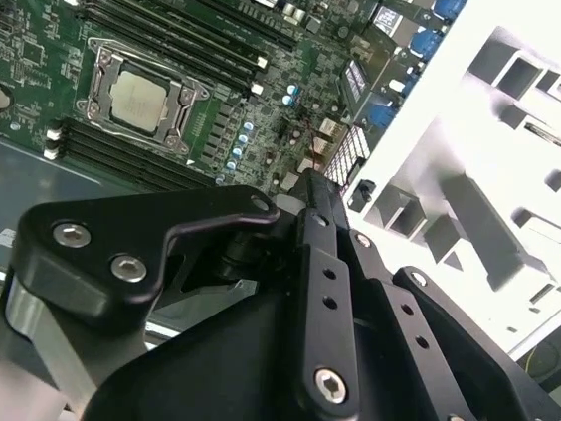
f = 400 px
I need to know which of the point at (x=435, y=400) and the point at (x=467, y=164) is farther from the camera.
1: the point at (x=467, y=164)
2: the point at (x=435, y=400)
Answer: 1
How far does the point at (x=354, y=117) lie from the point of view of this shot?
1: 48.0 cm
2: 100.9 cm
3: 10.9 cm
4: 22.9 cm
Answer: 4
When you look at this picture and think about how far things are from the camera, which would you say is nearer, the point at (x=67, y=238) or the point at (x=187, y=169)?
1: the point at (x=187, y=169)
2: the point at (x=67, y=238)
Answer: 2
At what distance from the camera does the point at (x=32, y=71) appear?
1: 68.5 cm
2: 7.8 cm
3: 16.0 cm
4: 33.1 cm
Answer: 4
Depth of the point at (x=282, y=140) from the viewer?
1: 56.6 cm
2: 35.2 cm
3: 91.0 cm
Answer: 2
